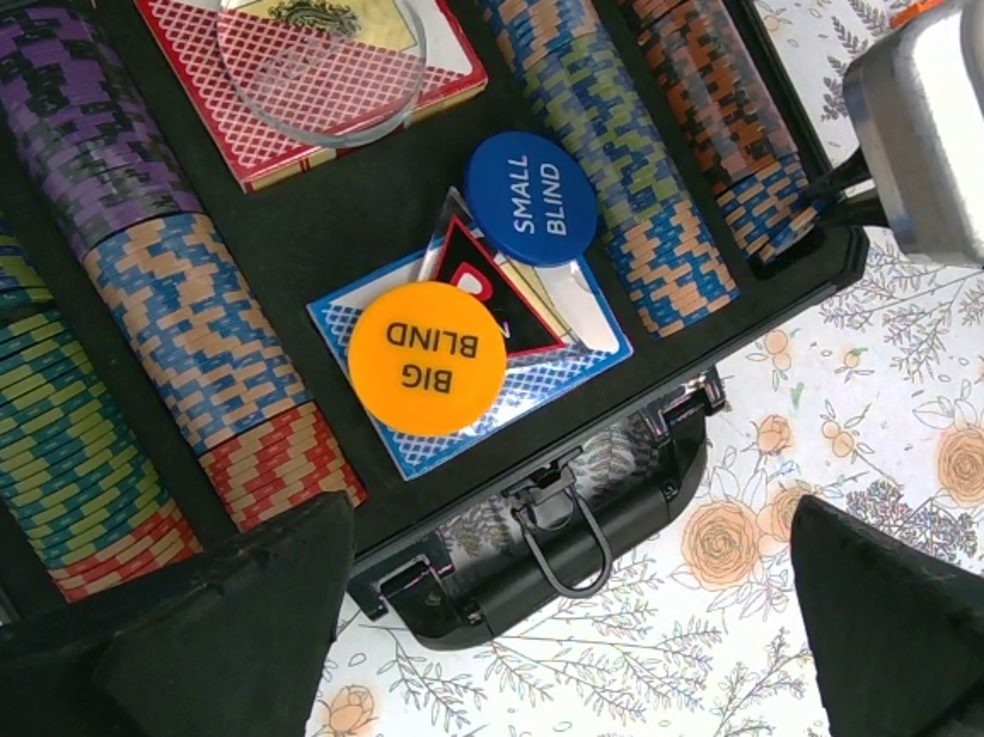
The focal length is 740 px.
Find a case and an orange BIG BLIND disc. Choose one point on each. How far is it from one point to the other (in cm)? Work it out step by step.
Case: at (314, 231), depth ≈ 24.1 cm
Orange BIG BLIND disc: at (425, 348), depth ≈ 22.7 cm
Offset in the image plane ≈ 5.6 cm
Depth offset = 24.1 − 22.7 = 1.4 cm
Straight-line distance = √(offset in the image plane² + depth offset²) = √(5.6² + 1.4²) = 5.8 cm
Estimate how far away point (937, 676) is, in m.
0.087
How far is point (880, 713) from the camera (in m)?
0.104
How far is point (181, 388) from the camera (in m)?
0.217
